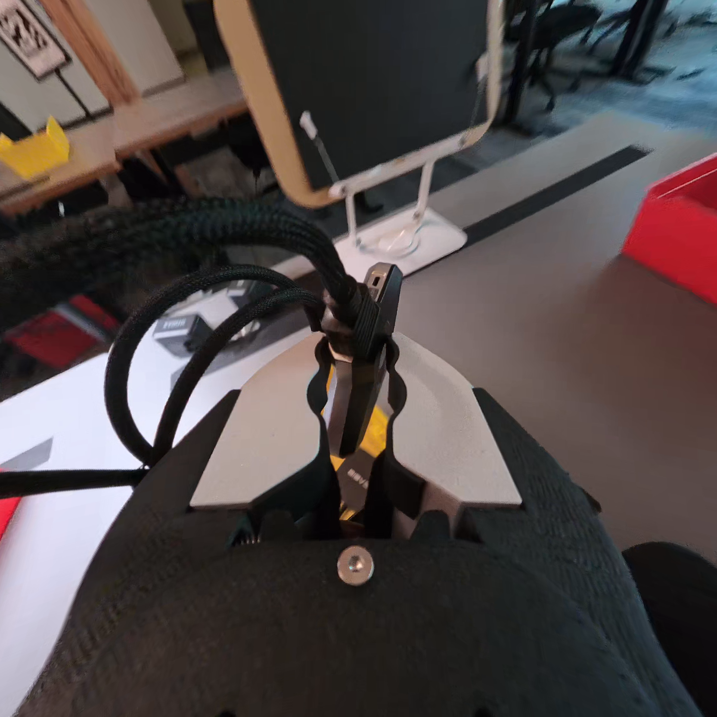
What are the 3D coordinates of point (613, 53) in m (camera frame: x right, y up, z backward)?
(2.213, 2.646, -2.608)

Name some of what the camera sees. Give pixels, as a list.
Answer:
- switch (382, 310)

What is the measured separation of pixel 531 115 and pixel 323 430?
320.1 centimetres

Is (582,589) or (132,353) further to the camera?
(132,353)

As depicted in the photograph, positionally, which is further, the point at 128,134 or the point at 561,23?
the point at 561,23

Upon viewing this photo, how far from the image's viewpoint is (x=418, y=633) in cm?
4.2

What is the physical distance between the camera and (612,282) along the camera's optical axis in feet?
1.469

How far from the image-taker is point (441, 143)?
435 mm

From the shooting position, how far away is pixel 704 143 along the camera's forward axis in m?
0.592

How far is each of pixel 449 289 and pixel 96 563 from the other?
1.669ft

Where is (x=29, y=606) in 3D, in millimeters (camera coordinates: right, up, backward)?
(-381, -287, -348)

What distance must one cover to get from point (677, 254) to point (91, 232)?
607 millimetres

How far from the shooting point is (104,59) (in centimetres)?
166.2

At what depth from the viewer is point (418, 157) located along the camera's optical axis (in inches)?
17.16

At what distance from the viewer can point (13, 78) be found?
3.016 metres

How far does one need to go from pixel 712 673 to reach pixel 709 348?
1.089 ft

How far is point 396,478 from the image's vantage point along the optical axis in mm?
71

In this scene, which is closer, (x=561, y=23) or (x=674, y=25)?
(x=561, y=23)
